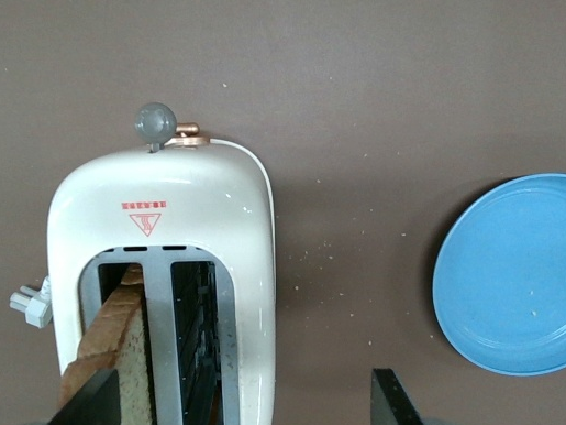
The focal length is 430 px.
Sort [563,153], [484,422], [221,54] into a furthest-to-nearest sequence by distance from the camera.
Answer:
[484,422] > [563,153] > [221,54]

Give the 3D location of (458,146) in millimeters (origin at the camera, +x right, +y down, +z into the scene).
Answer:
(162, -60, 395)

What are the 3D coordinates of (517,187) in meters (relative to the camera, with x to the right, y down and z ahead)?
(0.215, -0.023, 0.393)

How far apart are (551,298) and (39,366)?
516 millimetres

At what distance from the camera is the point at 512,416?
0.454m

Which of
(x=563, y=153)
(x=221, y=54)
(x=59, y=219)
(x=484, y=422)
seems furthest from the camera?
(x=484, y=422)

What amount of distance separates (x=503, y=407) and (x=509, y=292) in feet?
0.435

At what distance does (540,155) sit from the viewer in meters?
0.400

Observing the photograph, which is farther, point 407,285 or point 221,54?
point 407,285

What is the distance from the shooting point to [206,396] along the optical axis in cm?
29.3

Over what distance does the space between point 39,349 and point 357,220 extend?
339mm

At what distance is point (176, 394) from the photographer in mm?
257

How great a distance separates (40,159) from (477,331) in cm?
44.9

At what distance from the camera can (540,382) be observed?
1.469 feet

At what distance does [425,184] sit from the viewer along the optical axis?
40.1 cm

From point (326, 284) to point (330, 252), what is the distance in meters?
0.032

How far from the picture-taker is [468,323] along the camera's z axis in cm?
42.3

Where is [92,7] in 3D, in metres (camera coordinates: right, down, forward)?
(-0.162, -0.174, 0.357)

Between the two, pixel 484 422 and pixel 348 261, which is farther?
pixel 484 422

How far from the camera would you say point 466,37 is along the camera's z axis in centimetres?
37.7

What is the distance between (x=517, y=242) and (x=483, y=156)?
0.091 m

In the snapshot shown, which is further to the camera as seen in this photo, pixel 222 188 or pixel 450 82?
pixel 450 82

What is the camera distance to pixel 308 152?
0.390 metres
